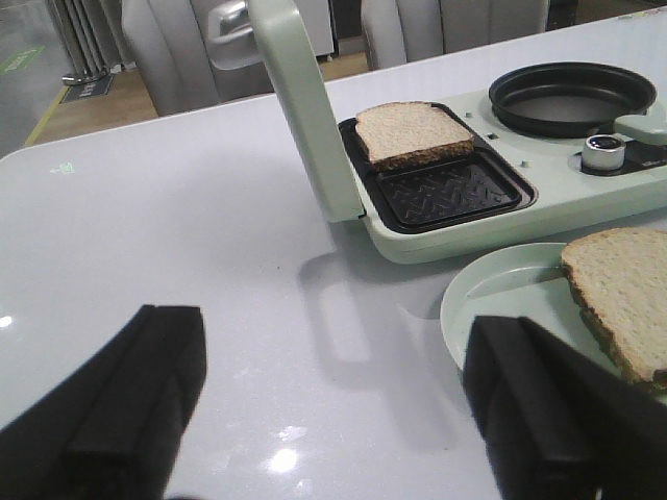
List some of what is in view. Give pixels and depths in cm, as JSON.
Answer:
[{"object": "plate", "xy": [491, 302], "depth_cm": 42.1}]

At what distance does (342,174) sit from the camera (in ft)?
1.209

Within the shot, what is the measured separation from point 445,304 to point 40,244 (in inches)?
18.73

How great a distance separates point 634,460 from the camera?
6.7 cm

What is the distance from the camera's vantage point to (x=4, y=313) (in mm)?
506

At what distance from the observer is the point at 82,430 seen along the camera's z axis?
0.071 m

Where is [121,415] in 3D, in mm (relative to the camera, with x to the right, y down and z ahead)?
(-31, 27, 75)

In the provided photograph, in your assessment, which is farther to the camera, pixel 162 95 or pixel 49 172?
pixel 162 95

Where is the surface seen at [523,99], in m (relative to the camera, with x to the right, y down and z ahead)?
(0.223, -0.150, 0.605)

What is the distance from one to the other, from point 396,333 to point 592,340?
14.5 centimetres

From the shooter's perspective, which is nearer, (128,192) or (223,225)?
(223,225)

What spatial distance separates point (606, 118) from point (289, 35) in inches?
15.30

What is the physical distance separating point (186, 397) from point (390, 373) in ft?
1.012

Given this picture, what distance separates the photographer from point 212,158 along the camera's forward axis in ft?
2.372

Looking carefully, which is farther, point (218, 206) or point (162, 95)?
point (162, 95)

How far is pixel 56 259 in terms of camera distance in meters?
0.570

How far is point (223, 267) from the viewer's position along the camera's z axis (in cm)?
51.8

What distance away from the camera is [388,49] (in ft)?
4.233
